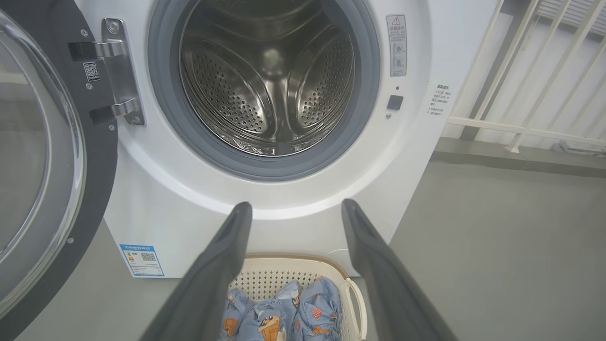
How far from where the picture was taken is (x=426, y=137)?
15.52 inches

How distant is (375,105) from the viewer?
376mm

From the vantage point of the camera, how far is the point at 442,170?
50.33 inches

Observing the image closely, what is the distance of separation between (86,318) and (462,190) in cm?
140.8

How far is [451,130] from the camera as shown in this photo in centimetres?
152.7

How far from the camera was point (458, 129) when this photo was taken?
153.1 centimetres

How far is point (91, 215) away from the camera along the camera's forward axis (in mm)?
293

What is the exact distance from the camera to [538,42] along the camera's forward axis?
3.583 feet

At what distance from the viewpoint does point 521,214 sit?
1.005 m

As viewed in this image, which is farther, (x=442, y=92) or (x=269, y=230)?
(x=269, y=230)

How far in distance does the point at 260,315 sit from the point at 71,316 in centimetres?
40.4

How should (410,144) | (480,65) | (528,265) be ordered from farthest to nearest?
(480,65)
(528,265)
(410,144)

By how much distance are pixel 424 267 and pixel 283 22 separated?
2.559 feet

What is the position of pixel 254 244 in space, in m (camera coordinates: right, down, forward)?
(-0.104, 0.129, 0.491)

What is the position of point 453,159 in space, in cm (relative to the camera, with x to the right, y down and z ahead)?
(88.6, -14.2, 136.4)

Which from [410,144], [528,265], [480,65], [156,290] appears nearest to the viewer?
[410,144]

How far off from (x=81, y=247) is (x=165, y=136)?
188 mm

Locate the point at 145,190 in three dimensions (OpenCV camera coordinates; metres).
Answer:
(-0.273, 0.012, 0.393)

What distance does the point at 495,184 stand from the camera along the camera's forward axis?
121.8 cm

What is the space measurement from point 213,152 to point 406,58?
1.101ft

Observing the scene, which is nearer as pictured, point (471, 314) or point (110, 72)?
point (110, 72)

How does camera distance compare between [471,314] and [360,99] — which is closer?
[360,99]

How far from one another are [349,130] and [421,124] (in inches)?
4.63
